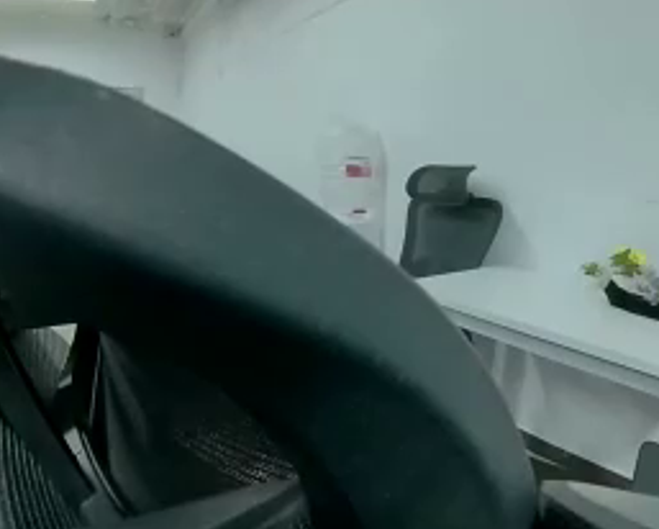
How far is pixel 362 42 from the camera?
2.175 meters

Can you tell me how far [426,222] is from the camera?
177.5 centimetres

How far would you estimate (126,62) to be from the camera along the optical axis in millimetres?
4997

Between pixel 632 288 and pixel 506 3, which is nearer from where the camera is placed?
pixel 632 288

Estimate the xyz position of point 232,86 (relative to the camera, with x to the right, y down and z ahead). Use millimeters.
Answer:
(-1017, -1772, 3806)

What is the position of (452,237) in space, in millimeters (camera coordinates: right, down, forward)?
(522, -120, 1602)

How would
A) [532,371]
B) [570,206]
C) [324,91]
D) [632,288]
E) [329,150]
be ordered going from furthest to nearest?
[324,91], [329,150], [532,371], [570,206], [632,288]

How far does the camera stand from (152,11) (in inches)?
184.76

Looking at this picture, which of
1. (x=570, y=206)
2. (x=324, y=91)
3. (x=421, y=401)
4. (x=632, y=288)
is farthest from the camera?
(x=324, y=91)

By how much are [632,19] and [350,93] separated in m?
1.606

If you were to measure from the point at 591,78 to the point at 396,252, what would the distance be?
1288 mm

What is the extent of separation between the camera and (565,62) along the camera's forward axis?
1219mm

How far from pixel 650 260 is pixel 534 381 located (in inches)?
28.30

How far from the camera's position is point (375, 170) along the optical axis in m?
2.111

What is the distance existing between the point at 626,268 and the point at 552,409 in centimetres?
73.2

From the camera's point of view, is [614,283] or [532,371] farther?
[532,371]

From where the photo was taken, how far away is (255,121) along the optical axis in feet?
11.118

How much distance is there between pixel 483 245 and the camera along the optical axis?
143.3 cm

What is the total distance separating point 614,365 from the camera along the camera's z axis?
67.6cm

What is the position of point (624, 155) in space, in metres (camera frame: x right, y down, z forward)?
(0.997, -0.400, 1.075)

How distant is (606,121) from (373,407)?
1515 mm

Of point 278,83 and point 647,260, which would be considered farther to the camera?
point 278,83

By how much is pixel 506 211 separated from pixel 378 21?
4.583 feet
